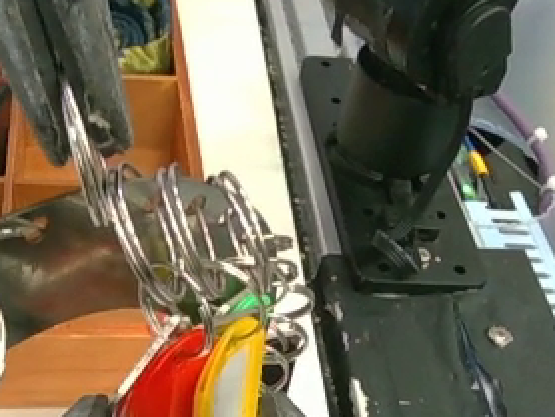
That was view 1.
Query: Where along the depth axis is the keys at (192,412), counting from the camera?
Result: Around 14.0cm.
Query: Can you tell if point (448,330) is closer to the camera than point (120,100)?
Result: no
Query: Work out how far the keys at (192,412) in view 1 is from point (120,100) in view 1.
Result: ~6.3cm
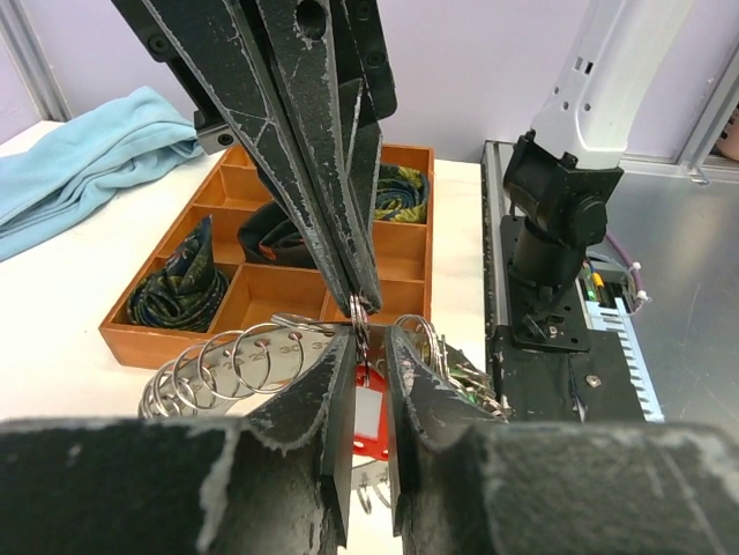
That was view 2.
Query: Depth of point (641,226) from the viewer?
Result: The depth is 54.8cm.
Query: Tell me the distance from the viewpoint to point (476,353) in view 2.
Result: Roughly 40.1cm from the viewpoint.
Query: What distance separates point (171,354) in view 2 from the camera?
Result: About 36.0cm.
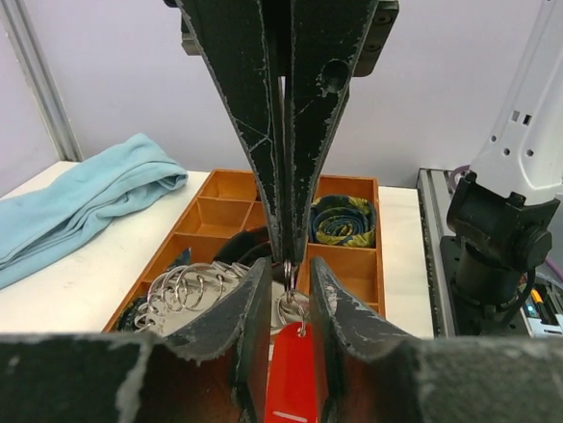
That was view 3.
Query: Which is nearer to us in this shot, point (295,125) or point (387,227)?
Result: It's point (295,125).
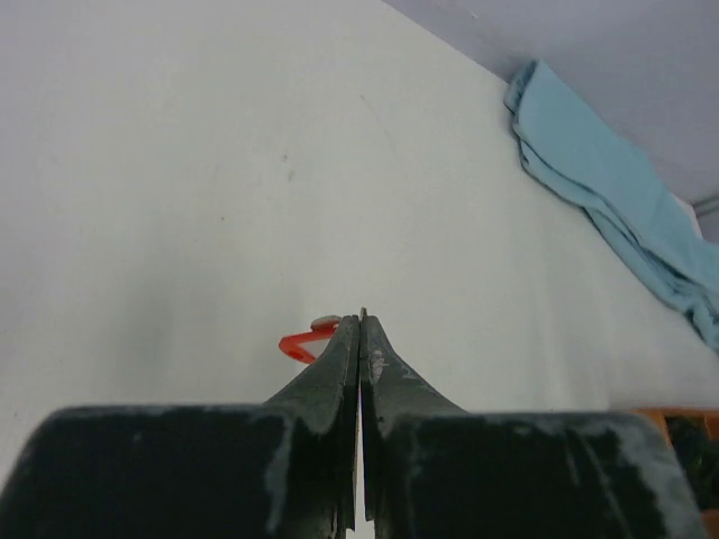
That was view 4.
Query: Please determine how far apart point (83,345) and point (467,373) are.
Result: Approximately 25.6cm.
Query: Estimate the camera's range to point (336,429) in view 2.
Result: Close to 7.7cm.
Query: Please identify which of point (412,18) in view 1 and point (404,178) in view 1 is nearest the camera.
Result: I'd say point (412,18) in view 1.
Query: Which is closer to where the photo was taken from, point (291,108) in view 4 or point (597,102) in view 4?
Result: Point (291,108) in view 4 is closer.
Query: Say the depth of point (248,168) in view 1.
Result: About 45.1cm from the camera.
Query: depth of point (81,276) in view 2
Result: The camera is 45.8cm from point (81,276) in view 2.
